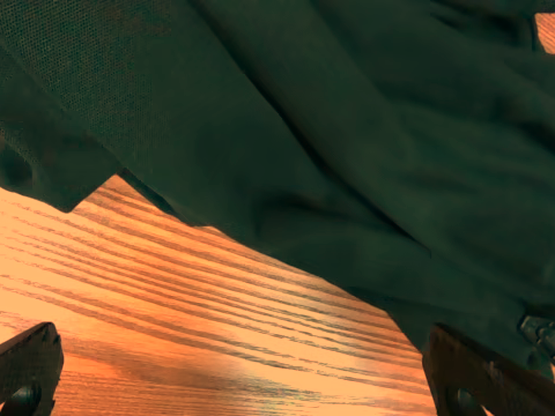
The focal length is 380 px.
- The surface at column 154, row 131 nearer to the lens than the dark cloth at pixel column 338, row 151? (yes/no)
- yes
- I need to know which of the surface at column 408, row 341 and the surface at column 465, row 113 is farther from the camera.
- the surface at column 408, row 341
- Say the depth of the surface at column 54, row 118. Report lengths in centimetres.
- about 17.8 centimeters
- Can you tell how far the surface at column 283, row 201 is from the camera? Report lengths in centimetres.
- about 23.1 centimeters
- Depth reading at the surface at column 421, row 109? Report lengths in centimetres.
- about 24.5 centimeters
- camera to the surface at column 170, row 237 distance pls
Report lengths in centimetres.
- about 22.2 centimeters
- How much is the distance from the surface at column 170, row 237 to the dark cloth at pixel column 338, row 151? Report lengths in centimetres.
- about 11.3 centimeters
